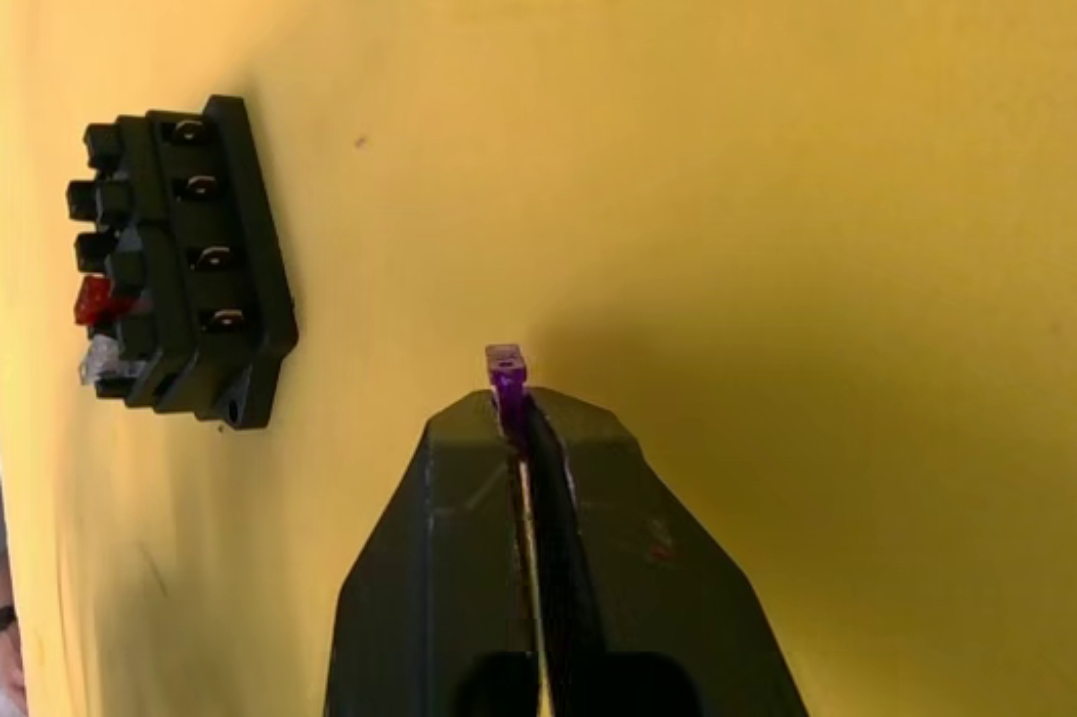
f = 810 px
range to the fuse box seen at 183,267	0.175 metres
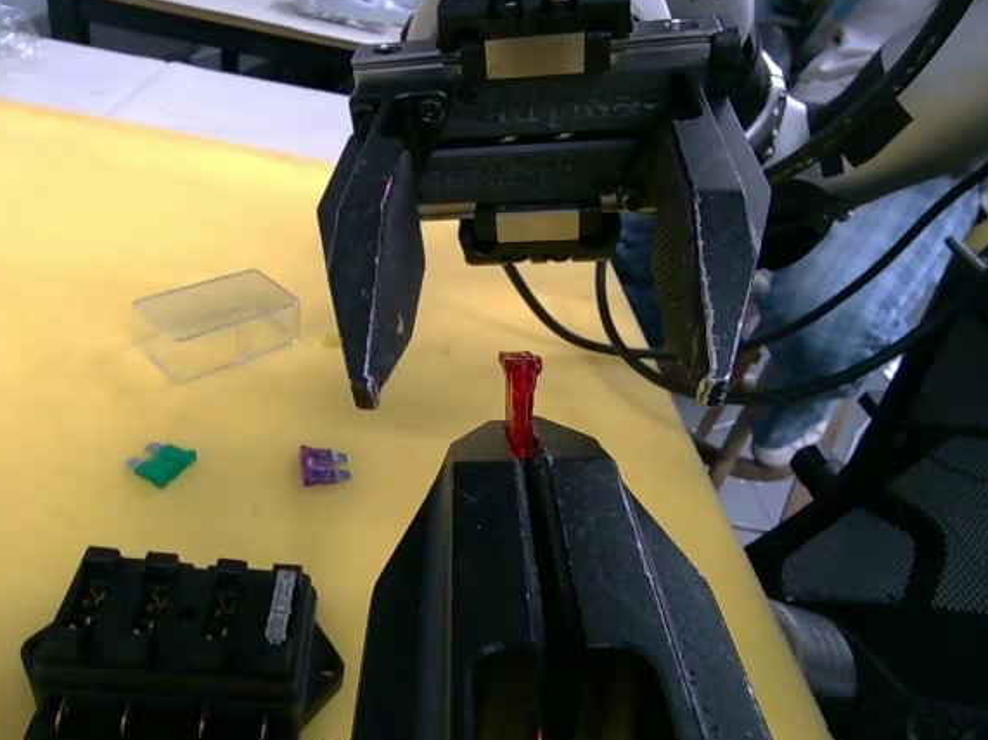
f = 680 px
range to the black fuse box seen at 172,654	0.161 metres
